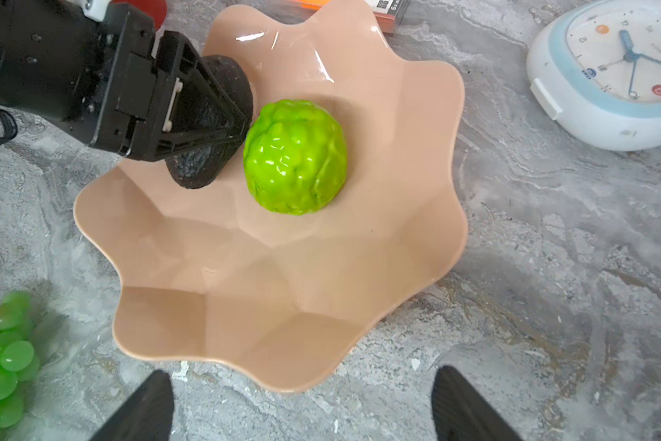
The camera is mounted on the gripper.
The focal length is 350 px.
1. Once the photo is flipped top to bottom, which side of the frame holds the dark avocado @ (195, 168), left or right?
Left.
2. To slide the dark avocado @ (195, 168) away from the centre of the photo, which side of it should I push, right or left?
Right.
